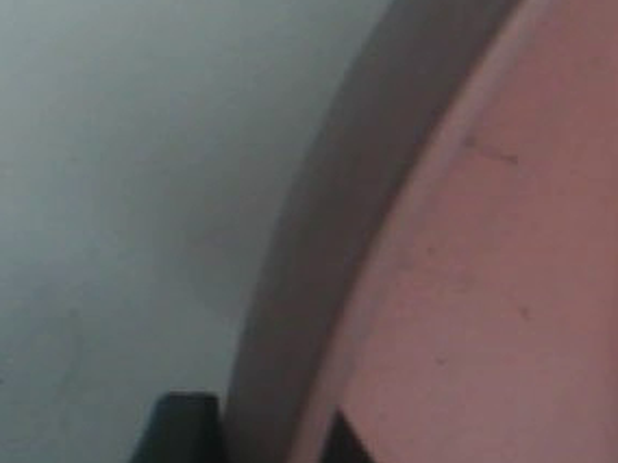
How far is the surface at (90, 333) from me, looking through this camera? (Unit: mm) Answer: The surface at (90, 333) sits about 231 millimeters away.
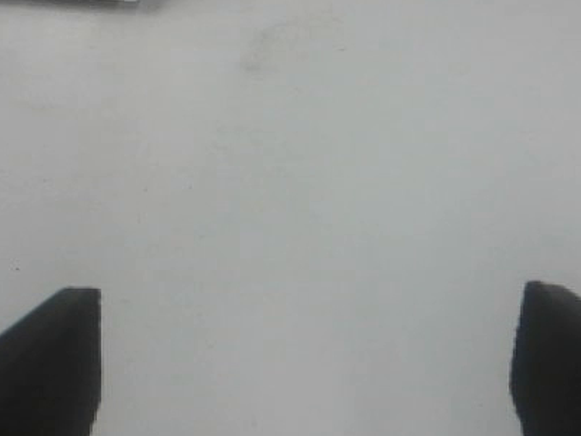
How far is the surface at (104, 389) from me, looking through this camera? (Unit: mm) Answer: The surface at (104, 389) sits about 367 millimeters away.
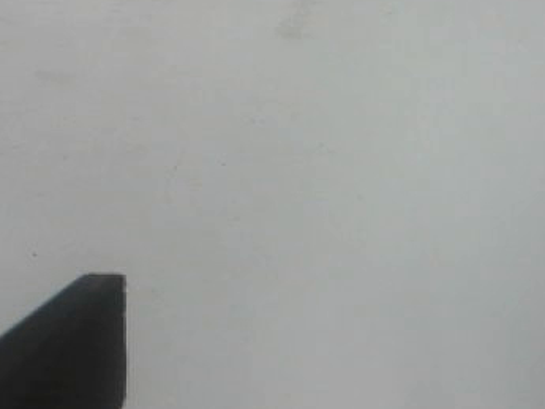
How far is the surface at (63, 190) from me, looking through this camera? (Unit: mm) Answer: The surface at (63, 190) sits about 433 millimeters away.
